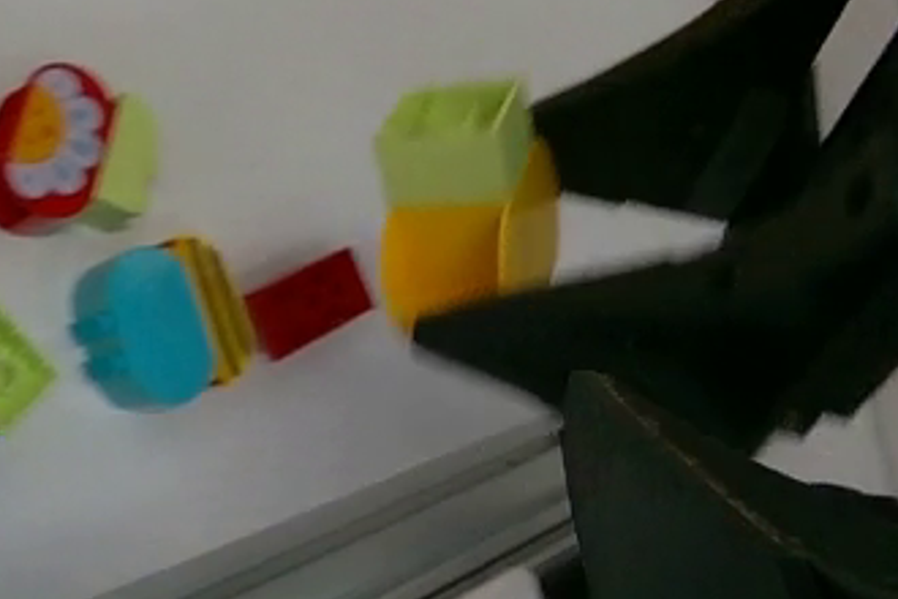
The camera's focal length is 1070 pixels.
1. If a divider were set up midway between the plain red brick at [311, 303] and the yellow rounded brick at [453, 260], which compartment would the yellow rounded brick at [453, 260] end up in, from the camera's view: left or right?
right
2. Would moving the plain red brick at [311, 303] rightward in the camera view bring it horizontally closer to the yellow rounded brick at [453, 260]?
yes
